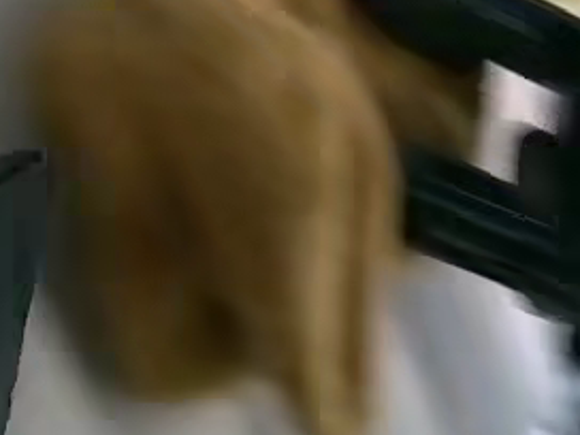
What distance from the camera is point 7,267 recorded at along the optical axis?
8.6 centimetres

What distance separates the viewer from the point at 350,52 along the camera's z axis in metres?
0.201

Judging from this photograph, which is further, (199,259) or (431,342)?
(431,342)

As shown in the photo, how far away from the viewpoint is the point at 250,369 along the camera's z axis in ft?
0.398

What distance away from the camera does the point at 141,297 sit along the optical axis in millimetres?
113

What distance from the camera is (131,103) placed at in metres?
0.108

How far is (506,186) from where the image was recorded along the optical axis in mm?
201

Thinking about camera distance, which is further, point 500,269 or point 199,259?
point 500,269

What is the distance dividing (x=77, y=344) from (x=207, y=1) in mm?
48

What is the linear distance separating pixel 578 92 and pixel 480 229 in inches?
2.00

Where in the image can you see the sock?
(212,154)

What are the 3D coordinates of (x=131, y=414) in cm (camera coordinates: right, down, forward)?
(-2.1, 2.6, 11.6)

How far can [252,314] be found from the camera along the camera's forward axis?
111 millimetres

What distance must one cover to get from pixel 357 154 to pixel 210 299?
0.028 meters

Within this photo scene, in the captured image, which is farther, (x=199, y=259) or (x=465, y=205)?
(x=465, y=205)

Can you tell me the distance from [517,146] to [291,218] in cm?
13.2

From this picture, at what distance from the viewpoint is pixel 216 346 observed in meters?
0.118

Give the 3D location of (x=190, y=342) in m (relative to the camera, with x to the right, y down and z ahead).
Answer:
(-0.013, 0.017, 0.116)
